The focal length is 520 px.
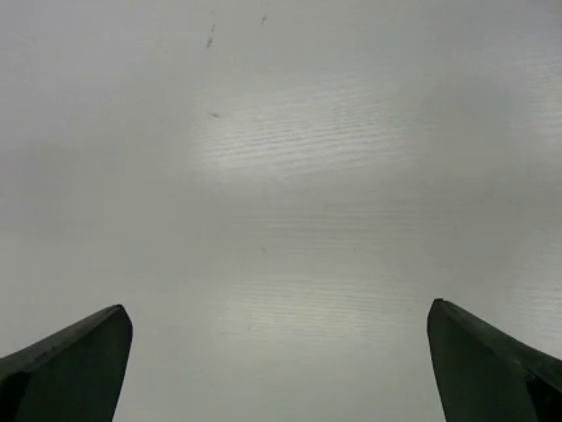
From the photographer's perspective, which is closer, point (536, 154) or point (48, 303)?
point (536, 154)

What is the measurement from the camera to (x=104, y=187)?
0.444 meters

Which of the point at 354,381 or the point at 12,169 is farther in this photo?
the point at 12,169

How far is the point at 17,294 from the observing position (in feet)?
1.697

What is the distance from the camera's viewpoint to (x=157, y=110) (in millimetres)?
407

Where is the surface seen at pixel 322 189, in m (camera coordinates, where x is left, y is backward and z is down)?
(-0.029, -0.364, -0.015)

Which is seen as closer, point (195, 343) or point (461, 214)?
point (461, 214)

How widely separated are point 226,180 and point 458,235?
0.562 feet

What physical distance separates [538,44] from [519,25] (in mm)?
15

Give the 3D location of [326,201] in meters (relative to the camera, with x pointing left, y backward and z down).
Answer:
(-0.032, -0.364, -0.006)

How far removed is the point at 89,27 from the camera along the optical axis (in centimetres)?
41.9

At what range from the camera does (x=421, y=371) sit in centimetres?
35.8

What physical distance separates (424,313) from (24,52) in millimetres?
387

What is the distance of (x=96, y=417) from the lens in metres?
0.121

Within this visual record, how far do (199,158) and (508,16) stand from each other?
0.747ft

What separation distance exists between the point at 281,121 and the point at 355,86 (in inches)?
2.26

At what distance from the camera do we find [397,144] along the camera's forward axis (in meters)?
0.337

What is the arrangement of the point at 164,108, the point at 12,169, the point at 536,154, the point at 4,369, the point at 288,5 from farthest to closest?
the point at 12,169 → the point at 164,108 → the point at 288,5 → the point at 536,154 → the point at 4,369

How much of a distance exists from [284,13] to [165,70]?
102 millimetres

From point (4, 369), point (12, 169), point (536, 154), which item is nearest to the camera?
point (4, 369)

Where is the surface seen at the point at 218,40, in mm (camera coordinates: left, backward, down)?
(44, -376, -120)

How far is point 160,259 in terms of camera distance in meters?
0.434

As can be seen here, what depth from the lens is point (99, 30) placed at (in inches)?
16.37
